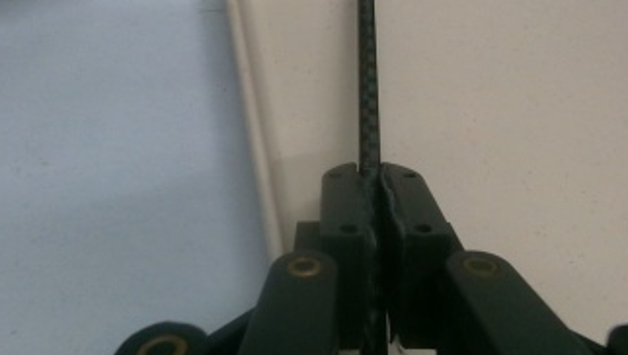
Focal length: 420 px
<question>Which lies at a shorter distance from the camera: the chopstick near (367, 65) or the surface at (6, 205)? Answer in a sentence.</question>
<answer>Comparing the chopstick near (367, 65) with the surface at (6, 205), the nearer to the camera is the surface at (6, 205).</answer>
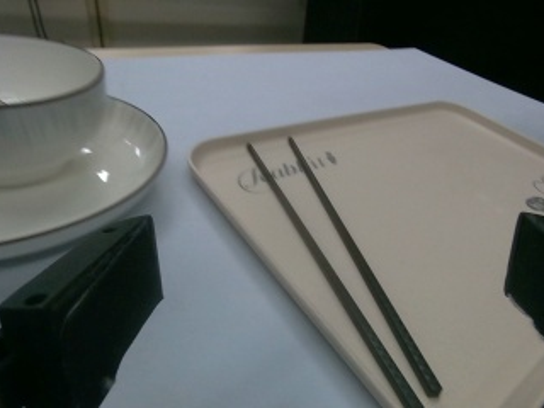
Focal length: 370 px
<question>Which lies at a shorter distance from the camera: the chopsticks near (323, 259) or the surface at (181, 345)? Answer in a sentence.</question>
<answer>Comparing the chopsticks near (323, 259) with the surface at (181, 345), the nearer to the camera is the surface at (181, 345).</answer>
